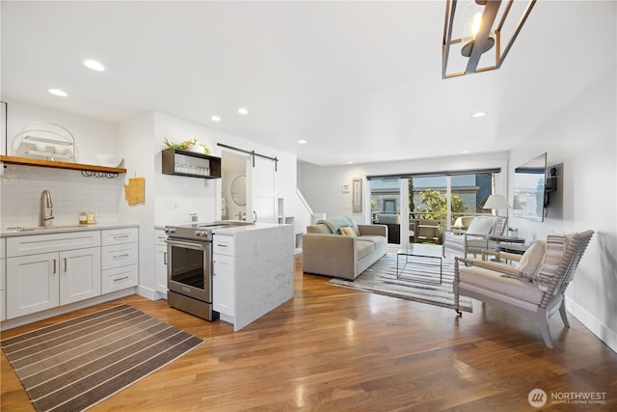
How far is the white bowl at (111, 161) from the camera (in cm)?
313.9
